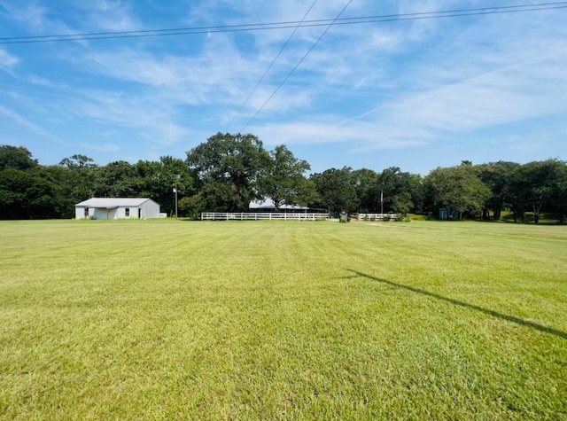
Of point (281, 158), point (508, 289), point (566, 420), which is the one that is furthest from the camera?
point (281, 158)

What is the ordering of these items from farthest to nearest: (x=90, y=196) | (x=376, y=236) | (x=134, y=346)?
1. (x=90, y=196)
2. (x=376, y=236)
3. (x=134, y=346)

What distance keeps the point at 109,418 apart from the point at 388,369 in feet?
7.64

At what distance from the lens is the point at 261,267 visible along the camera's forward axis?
7.44m

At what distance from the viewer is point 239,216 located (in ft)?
132

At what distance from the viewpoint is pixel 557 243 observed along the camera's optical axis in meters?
13.6

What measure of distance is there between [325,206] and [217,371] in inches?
2097

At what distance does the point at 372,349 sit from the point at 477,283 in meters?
3.99

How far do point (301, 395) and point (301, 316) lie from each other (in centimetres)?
167

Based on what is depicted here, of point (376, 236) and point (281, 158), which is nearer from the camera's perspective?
point (376, 236)

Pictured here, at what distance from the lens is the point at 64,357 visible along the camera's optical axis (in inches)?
117

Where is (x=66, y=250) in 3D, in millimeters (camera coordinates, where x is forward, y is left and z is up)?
(10031, 7254, -1335)

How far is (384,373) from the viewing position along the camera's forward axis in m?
2.73

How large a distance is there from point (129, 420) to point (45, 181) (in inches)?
2238

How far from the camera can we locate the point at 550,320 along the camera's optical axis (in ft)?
13.0

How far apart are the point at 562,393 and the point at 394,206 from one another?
54.2 m

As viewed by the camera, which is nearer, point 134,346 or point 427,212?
point 134,346

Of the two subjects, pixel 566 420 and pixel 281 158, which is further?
pixel 281 158

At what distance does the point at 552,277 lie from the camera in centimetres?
643

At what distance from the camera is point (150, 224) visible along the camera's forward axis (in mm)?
29703

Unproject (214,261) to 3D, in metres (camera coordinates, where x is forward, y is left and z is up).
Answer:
(8.15, 1.87, -1.40)

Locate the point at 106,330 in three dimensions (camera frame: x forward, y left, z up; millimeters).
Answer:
(3648, 2153, -1457)

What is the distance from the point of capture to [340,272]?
22.4 feet
